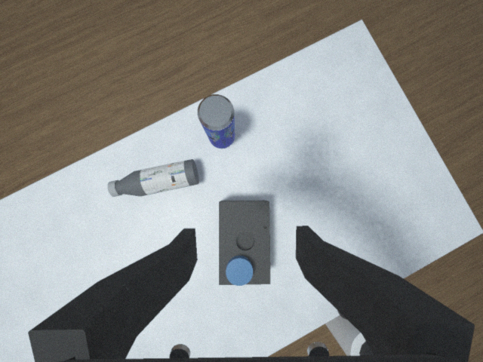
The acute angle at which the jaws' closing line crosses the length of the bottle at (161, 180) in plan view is 11 degrees.
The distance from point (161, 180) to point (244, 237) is 17.8 cm.
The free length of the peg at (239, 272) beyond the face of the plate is 1.6 cm.
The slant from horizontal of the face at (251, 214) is 0 degrees.
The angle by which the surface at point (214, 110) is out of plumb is 90 degrees.
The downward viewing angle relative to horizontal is 86 degrees.
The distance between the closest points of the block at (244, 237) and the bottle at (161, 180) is 5.3 cm.
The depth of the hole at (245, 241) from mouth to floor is 0.9 cm.
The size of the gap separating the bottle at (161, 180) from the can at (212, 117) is 4.7 cm.
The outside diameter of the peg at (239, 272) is 4.3 cm.
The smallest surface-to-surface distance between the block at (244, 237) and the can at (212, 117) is 10.4 cm.
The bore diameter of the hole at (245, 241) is 3.1 cm.
